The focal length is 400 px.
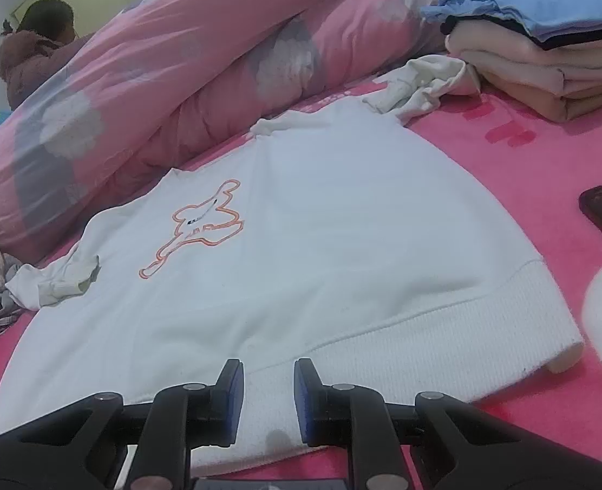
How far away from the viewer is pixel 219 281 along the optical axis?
12.33 inches

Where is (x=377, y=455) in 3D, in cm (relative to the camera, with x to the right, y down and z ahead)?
(1.4, 3.7, 6.4)

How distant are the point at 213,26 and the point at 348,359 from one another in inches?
24.65

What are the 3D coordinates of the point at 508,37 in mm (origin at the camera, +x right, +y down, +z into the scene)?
(206, -206, 321)

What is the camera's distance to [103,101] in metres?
0.606

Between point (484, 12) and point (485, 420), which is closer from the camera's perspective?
point (485, 420)

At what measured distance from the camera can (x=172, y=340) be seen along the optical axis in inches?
10.64

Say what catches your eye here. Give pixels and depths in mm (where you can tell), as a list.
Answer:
- pink duvet (220, 42): 637 mm
- person (36, 47)

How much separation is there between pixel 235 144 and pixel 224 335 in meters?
0.495

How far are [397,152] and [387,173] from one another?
0.043 meters

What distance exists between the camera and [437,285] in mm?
204

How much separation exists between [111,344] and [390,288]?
0.235 meters

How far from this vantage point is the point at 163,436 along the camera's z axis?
0.223 feet

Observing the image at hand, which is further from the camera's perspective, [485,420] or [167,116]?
[167,116]

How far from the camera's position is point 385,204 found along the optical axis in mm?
298

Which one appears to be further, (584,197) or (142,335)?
(142,335)

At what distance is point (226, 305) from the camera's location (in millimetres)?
277

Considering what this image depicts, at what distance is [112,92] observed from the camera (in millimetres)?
606
